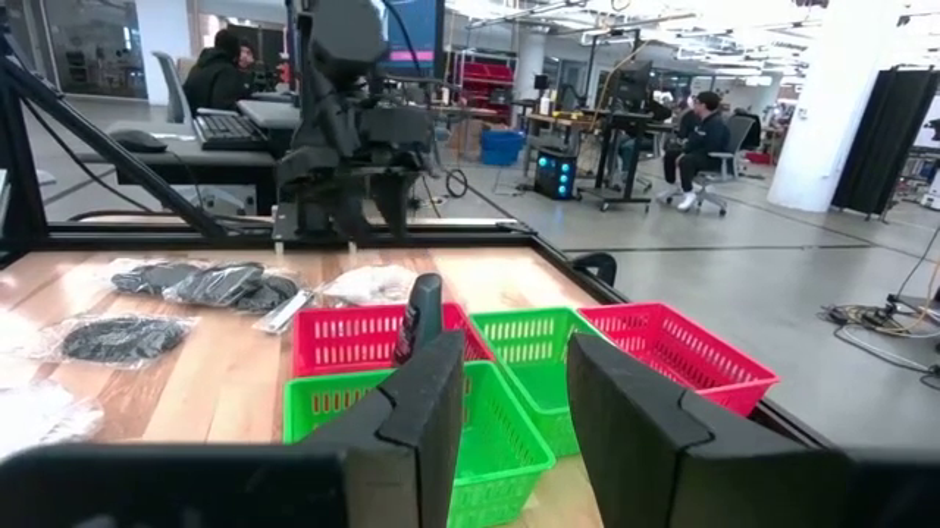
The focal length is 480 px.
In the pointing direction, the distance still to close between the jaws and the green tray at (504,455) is one hundred seventy-five millimetres.
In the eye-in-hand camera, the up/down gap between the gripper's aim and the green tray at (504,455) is one hundred ninety-one millimetres down.
